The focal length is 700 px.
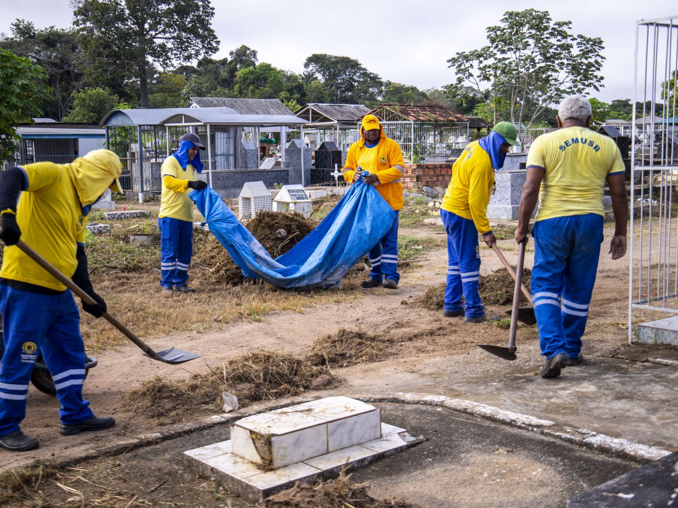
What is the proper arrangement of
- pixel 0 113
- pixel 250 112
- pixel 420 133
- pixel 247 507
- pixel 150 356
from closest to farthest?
1. pixel 247 507
2. pixel 150 356
3. pixel 0 113
4. pixel 420 133
5. pixel 250 112

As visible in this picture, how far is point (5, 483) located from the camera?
3.41 meters

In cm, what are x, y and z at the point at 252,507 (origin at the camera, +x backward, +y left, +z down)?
(-322, 40, 117)

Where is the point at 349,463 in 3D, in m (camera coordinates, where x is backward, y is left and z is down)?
(-3.56, -0.05, 1.07)

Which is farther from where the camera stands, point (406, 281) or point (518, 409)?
point (406, 281)

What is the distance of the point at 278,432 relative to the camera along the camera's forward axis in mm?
3468

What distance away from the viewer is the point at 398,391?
4.90 meters

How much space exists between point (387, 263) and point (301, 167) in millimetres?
17404

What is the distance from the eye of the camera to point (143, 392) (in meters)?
4.77

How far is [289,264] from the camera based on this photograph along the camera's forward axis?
8.81 m

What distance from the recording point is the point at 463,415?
4.21 metres

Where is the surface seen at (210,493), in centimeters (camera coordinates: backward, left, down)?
(-340, 62, 117)

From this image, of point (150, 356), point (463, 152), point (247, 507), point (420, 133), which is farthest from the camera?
point (420, 133)

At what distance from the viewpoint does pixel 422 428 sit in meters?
4.07

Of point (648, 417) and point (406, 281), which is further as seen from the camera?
point (406, 281)

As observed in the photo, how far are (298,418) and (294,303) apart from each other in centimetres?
427

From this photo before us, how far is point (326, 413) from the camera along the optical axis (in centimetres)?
376

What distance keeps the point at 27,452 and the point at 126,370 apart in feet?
5.69

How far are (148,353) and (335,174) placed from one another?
13797mm

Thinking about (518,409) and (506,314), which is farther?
(506,314)

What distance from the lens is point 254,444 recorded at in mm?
3521

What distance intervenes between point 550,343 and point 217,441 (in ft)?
7.83

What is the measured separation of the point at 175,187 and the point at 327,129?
99.4ft
